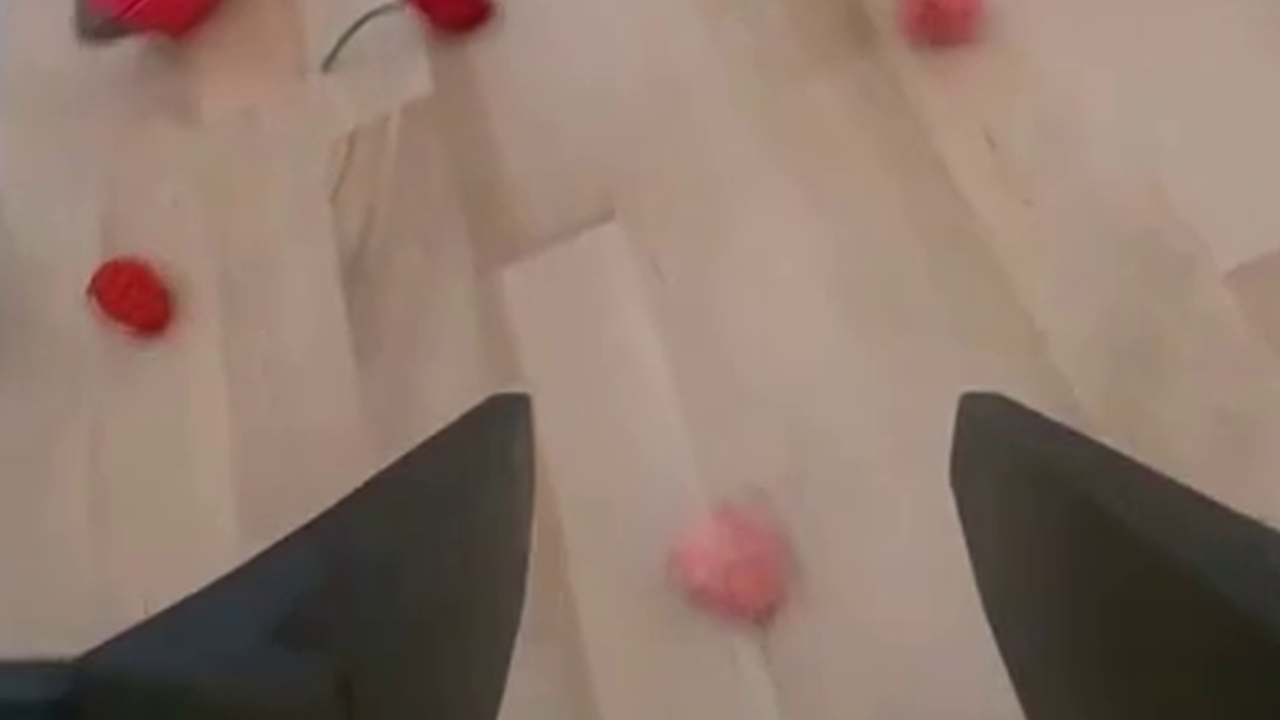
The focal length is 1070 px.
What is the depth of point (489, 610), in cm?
8.6
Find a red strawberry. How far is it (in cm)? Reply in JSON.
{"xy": [126, 289], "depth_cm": 34.5}
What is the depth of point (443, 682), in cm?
7.5
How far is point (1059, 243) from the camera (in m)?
0.274
